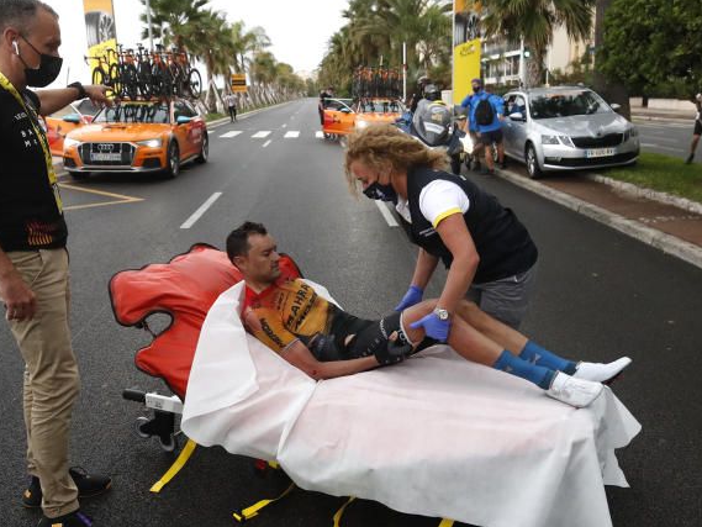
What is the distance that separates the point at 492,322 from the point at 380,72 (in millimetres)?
23309

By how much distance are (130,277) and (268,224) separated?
582 centimetres

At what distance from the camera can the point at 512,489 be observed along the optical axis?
2302mm

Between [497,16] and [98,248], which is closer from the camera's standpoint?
[98,248]

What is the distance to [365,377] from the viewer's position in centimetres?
278

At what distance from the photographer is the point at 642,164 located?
40.6ft

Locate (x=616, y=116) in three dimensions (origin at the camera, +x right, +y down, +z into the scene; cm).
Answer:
(522, -289, 1215)

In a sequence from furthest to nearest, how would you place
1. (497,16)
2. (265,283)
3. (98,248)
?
1. (497,16)
2. (98,248)
3. (265,283)

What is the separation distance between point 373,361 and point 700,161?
13576 mm

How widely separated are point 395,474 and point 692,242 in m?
5.86

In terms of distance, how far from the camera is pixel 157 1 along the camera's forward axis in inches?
1733

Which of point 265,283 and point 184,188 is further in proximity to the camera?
point 184,188

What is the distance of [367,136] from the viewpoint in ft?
8.98

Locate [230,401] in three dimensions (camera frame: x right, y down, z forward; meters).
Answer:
(-0.50, 0.58, 2.62)

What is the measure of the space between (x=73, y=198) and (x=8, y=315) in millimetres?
9973

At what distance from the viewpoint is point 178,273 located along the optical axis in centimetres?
329

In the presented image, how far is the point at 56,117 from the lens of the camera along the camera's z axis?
1622cm

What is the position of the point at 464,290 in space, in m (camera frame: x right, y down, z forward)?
(0.46, 0.11, 2.52)

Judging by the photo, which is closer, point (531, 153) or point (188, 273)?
point (188, 273)

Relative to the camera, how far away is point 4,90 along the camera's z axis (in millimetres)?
2410

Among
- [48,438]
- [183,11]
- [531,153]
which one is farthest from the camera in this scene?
[183,11]

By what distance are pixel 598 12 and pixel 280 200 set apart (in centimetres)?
795

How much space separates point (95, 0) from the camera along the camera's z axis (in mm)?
25205
